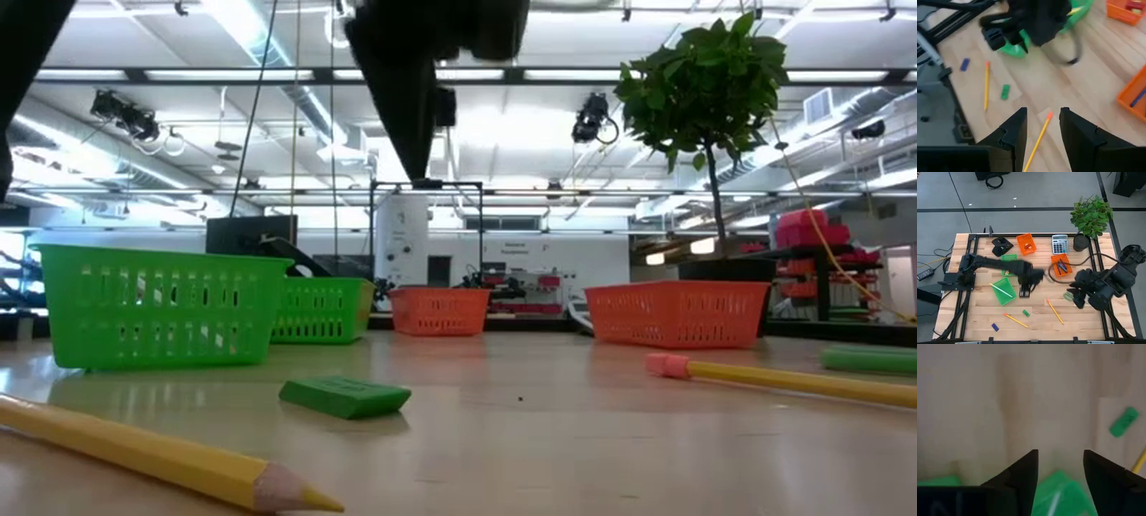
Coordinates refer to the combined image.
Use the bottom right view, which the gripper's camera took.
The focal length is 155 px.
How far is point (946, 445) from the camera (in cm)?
21.1
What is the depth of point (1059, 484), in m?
0.20
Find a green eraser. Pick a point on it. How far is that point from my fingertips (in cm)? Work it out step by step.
Where the fingertips would meet: pixel (1064, 458), depth ~ 11.0 cm
Green eraser: pixel (1124, 422), depth ~ 23.8 cm
Ahead = object depth - fingertip depth = 23.8 - 11.0 = 12.8 cm
Right of the fingertips ~ 10.5 cm
Down from the fingertips ~ -3.3 cm
Distance = sqrt(ahead**2 + right**2 + down**2) = sqrt(12.8**2 + 10.5**2 + (-3.3)**2) = 16.9 cm
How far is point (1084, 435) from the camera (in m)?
0.24
